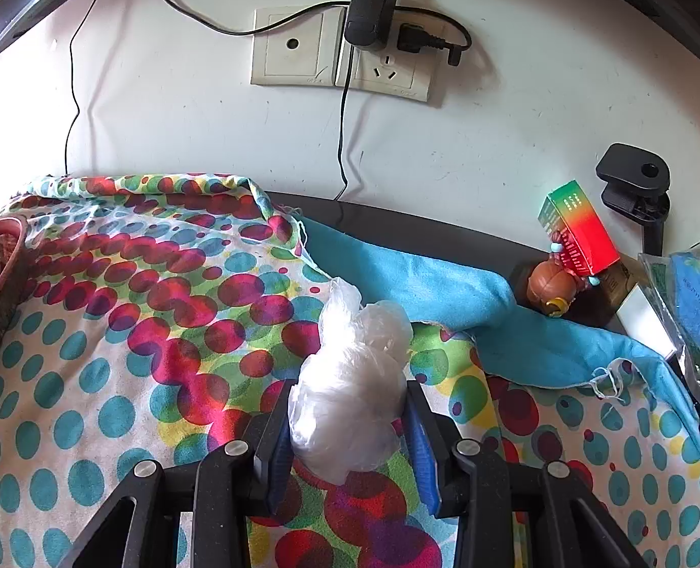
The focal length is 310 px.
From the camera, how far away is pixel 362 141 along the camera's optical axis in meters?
0.284

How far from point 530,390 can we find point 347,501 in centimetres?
12.8

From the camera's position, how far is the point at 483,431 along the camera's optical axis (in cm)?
11.8

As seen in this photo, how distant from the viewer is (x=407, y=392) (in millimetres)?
102

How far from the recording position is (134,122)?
0.284 meters

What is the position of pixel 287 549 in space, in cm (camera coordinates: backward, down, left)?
(-8.9, 10.5, 2.5)

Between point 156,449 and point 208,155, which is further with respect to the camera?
point 208,155

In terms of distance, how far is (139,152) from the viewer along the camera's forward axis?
0.310 m

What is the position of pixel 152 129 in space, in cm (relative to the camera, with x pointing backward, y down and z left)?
(-29.1, -19.4, 23.8)

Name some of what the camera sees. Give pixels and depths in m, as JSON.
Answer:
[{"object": "crumpled plastic bag", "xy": [352, 385], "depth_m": 0.091}]

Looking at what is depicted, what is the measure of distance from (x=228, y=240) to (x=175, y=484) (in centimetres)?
20.9

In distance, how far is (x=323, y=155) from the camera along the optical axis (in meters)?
0.299

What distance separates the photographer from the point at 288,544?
90mm

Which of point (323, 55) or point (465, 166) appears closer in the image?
point (323, 55)

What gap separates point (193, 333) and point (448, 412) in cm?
15.1

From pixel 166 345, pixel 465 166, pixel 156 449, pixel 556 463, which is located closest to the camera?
pixel 556 463

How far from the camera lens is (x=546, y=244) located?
1.013 feet

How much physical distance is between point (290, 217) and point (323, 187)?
3.68 inches
